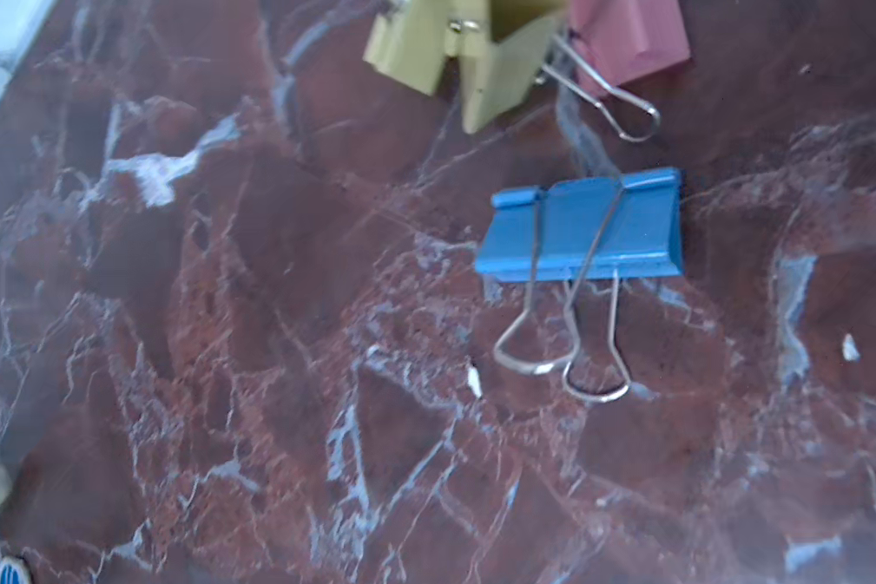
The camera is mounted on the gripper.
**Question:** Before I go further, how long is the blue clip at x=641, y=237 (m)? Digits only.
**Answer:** 0.051

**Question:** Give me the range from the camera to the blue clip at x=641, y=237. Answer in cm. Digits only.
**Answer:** 14.0

